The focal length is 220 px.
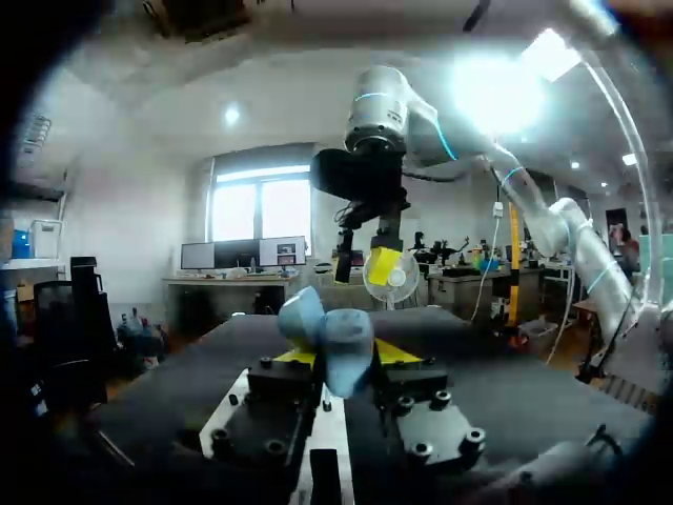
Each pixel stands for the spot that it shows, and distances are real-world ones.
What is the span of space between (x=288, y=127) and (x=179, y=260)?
2262 millimetres

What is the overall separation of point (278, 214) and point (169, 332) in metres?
2.195

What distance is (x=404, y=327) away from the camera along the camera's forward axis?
521mm

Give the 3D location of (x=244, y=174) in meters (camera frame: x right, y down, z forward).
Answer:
(-1.467, -1.201, 2.800)

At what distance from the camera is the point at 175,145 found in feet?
6.933

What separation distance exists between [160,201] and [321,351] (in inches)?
120.70

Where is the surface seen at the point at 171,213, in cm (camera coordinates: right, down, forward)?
(-230.6, -58.6, 222.1)

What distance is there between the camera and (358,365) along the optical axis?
0.092 m

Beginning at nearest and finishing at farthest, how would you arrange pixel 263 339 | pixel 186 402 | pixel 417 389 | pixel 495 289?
pixel 417 389
pixel 186 402
pixel 263 339
pixel 495 289

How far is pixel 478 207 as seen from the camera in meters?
2.780

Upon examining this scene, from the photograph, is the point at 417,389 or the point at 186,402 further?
the point at 186,402

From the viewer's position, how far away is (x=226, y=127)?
6.989 ft

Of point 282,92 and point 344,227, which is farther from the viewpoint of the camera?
point 282,92

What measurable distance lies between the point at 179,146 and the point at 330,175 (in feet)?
11.045

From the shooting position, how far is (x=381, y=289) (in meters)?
1.240

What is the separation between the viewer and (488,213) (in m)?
2.773

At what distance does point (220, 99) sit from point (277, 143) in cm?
112.5

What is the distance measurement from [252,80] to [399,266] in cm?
216.7

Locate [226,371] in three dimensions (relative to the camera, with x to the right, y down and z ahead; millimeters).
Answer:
(-201, 193, 296)

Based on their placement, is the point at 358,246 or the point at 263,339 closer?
the point at 263,339

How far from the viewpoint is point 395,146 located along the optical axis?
0.273m

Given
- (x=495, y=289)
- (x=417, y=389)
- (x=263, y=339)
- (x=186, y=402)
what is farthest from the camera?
(x=495, y=289)

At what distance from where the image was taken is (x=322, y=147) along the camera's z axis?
2.800 metres
